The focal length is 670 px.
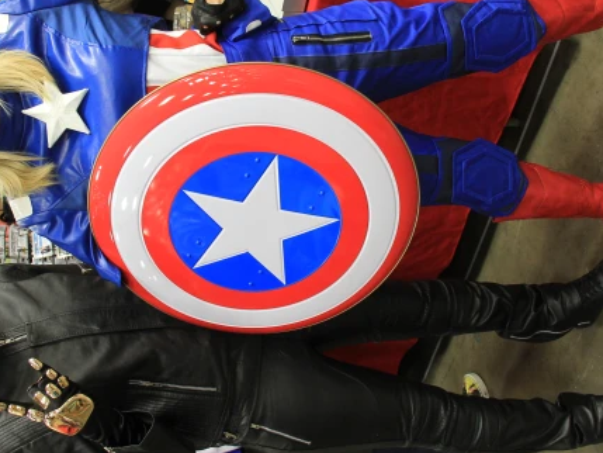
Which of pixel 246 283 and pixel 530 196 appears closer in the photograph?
pixel 246 283

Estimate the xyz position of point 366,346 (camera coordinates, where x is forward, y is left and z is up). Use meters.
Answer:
(2.85, -0.26, -0.50)

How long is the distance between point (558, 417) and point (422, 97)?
47.0 inches

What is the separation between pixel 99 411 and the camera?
5.39ft

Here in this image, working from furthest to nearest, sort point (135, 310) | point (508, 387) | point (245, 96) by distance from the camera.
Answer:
1. point (508, 387)
2. point (135, 310)
3. point (245, 96)

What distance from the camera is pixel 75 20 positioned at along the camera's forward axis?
5.58 ft

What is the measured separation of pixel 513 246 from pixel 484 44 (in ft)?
3.74

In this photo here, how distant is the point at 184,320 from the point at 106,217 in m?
0.35

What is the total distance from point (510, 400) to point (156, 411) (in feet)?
3.53

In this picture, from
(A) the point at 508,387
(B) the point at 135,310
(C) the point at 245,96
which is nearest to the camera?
(C) the point at 245,96

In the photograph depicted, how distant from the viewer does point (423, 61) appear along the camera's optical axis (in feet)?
6.30

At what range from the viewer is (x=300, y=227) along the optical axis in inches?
63.7

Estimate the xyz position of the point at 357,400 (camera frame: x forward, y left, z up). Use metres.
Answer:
(1.96, -0.15, -0.49)

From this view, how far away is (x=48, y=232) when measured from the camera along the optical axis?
71.0 inches

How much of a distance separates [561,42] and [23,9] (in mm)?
1979

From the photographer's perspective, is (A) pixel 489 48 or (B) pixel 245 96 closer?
(B) pixel 245 96

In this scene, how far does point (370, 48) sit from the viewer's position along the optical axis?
1848 millimetres

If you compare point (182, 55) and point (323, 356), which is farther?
point (323, 356)

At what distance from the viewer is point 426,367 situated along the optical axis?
336 cm

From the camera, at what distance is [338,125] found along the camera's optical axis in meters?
1.53

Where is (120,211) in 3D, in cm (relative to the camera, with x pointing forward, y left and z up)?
(157, 44, 4)

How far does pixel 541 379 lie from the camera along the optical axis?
269 centimetres

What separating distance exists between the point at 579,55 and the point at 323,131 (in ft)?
4.87
